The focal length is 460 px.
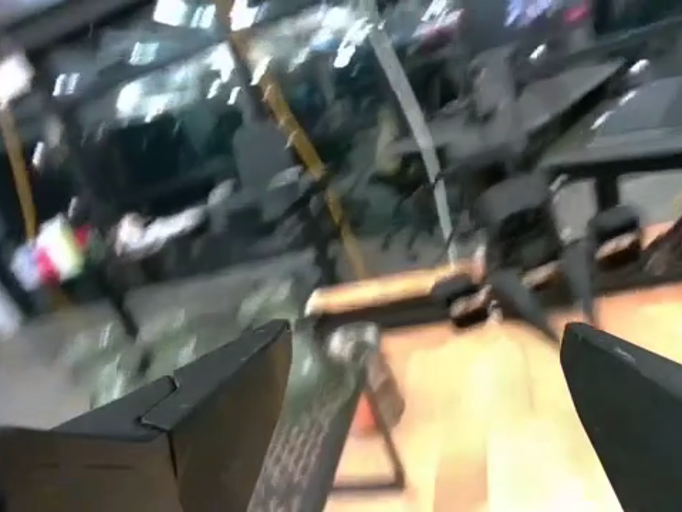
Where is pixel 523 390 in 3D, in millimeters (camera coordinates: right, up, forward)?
(194, -142, 470)

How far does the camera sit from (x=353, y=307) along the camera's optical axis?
749 millimetres

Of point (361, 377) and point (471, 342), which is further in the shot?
point (471, 342)

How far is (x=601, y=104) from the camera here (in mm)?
1128

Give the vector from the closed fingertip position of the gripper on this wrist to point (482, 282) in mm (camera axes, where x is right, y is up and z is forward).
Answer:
(108, -3, 297)

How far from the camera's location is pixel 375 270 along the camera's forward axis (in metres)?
2.94

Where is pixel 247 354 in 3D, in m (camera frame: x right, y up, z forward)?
(-0.017, -0.018, 0.086)

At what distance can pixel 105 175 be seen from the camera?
12.009 ft

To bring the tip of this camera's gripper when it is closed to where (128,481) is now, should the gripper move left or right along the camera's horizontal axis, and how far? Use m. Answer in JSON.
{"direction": "left", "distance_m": 0.043}

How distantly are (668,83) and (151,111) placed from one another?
10.697 feet

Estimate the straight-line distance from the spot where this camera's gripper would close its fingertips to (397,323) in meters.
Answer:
0.56

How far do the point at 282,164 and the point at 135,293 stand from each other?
1997 millimetres

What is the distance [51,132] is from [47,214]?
0.64 metres

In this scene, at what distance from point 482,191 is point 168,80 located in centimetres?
341.1

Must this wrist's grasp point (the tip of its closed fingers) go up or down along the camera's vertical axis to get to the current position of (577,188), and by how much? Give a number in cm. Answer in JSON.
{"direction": "up", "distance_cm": 16.0}

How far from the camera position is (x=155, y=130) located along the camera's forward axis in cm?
348.3

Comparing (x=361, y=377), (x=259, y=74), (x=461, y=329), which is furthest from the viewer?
(x=259, y=74)

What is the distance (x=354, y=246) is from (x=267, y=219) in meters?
1.05

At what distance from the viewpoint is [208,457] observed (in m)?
0.07

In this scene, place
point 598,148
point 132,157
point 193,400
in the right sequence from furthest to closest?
point 132,157 > point 598,148 > point 193,400

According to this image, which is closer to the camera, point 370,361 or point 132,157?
point 370,361

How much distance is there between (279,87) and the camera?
3.18 metres

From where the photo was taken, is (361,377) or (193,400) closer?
(193,400)

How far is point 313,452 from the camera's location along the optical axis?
305mm

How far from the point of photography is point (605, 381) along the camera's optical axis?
0.272 feet

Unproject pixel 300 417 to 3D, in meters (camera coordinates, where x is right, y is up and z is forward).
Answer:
(-0.028, -0.116, 0.332)

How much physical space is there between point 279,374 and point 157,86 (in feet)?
12.20
